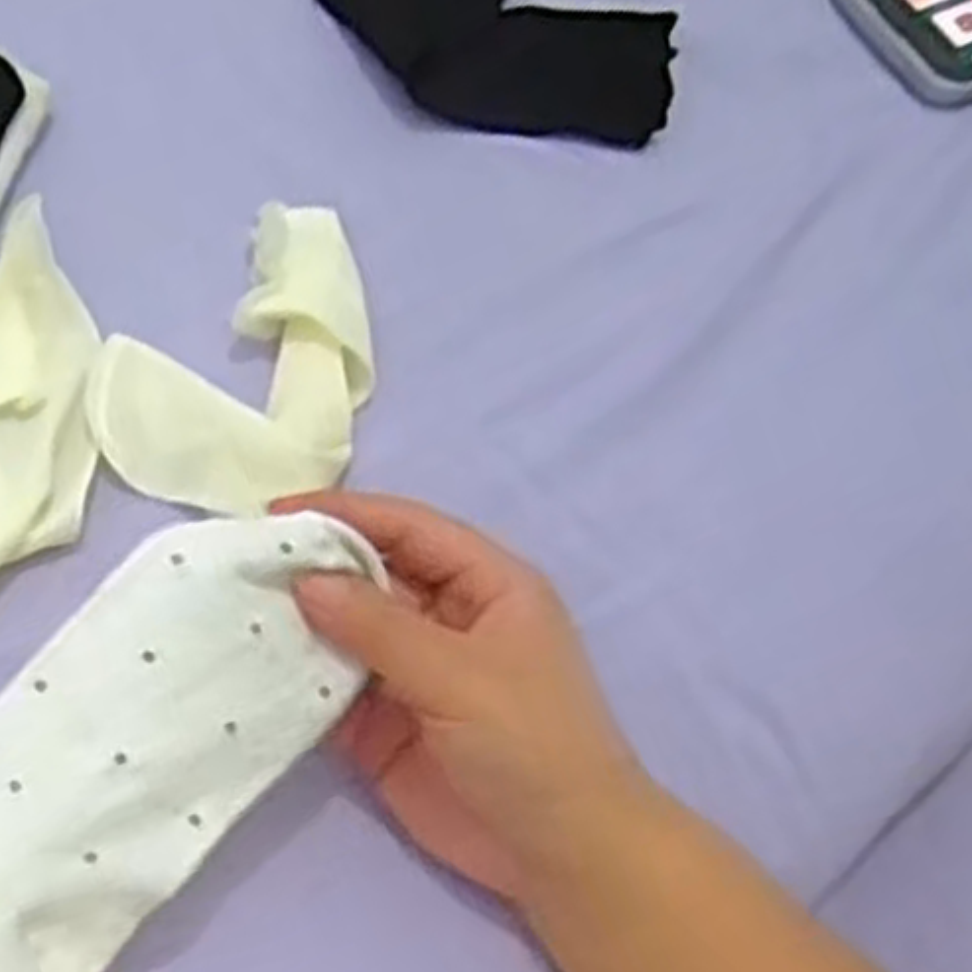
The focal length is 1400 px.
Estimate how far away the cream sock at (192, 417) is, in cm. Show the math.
Endpoints: (264, 209), (264, 509)
True size ≈ 10.0 cm
Size in the image = 509 − 209 = 300 px
Depth = focal length × true size / size in the image = 1400 × 10.0 / 300 = 46.7 cm
